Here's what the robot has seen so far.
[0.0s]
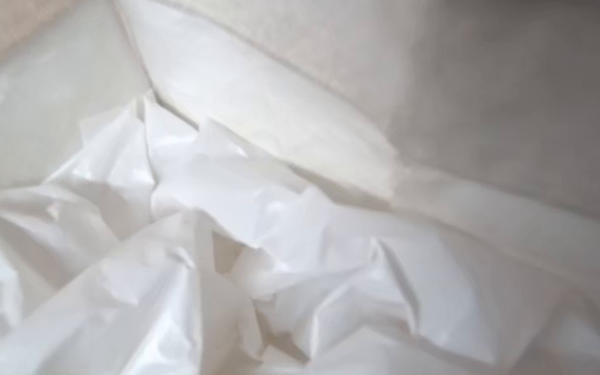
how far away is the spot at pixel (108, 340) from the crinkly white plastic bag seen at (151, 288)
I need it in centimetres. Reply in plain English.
As the crow flies, the crinkly white plastic bag seen at (151, 288) to the spot at pixel (108, 340) is 1.1 cm.
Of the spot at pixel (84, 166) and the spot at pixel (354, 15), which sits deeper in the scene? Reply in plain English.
For the spot at pixel (84, 166) versus the spot at pixel (354, 15), the deeper object is the spot at pixel (84, 166).
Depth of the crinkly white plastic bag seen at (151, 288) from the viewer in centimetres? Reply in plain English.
In camera coordinates, the crinkly white plastic bag seen at (151, 288) has a depth of 7.3 cm.
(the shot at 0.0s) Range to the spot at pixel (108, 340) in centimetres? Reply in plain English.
The spot at pixel (108, 340) sits 6.9 cm from the camera.
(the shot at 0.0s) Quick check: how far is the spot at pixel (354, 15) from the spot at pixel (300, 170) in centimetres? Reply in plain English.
The straight-line distance between the spot at pixel (354, 15) and the spot at pixel (300, 170) is 3.1 cm.
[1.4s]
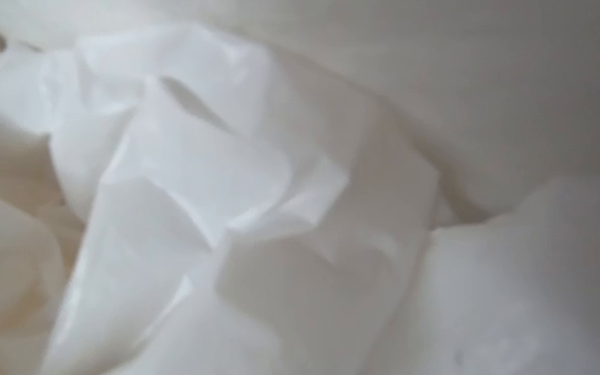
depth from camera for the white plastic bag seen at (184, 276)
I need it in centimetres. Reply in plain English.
The white plastic bag seen at (184, 276) is at a depth of 5.9 cm.
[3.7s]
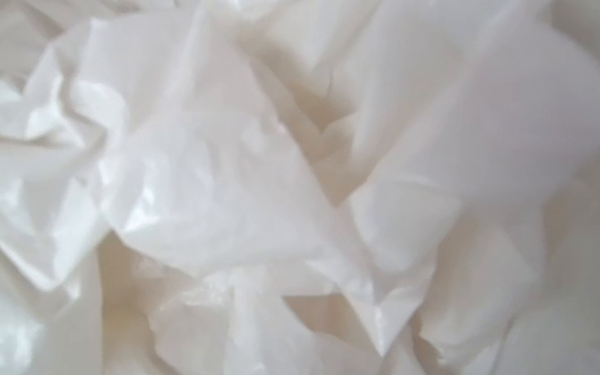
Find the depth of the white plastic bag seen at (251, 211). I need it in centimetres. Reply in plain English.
The distance from the camera to the white plastic bag seen at (251, 211) is 6.9 cm.
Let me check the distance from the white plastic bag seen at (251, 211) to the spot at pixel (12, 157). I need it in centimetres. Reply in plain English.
Measured in 3D, the distance from the white plastic bag seen at (251, 211) to the spot at pixel (12, 157) is 3.9 cm.
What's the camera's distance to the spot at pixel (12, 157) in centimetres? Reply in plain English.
The estimated depth of the spot at pixel (12, 157) from the camera is 6.3 cm.
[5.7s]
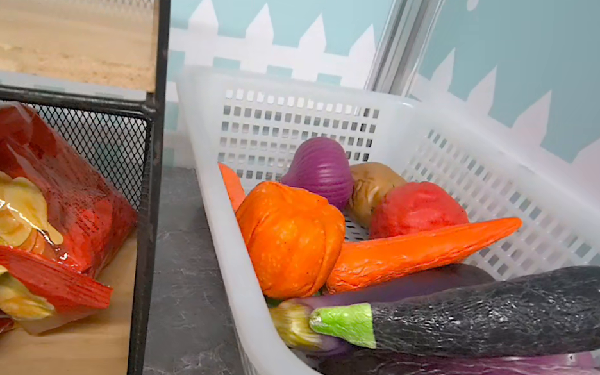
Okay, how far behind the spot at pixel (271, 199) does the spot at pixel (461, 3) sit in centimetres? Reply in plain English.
From the camera, the spot at pixel (461, 3) is more distant than the spot at pixel (271, 199) by 20.9 cm.
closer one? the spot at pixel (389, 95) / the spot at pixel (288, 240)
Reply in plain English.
Of the spot at pixel (389, 95) and the spot at pixel (288, 240), the lower depth value goes to the spot at pixel (288, 240).
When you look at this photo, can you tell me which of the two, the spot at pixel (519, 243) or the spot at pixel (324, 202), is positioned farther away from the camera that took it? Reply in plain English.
Of the spot at pixel (519, 243) and the spot at pixel (324, 202), the camera is farther from the spot at pixel (519, 243).
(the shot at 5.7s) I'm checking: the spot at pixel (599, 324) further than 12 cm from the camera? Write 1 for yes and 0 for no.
1
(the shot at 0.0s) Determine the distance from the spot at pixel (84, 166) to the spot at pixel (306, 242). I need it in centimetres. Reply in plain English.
The 3D distance between the spot at pixel (84, 166) and the spot at pixel (306, 242) comes to 5.3 cm.
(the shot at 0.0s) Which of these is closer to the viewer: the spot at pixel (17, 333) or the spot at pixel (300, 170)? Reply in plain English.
When the spot at pixel (17, 333) and the spot at pixel (300, 170) are compared by distance to the camera, the closer is the spot at pixel (17, 333).
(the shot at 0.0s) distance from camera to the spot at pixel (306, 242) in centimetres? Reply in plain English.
The distance between the lens and the spot at pixel (306, 242) is 7.8 cm.
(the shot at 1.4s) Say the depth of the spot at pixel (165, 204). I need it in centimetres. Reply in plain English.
Measured from the camera, the spot at pixel (165, 204) is 6.0 cm away.
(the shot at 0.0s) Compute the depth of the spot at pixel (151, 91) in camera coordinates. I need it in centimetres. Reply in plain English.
Measured from the camera, the spot at pixel (151, 91) is 10.0 cm away.
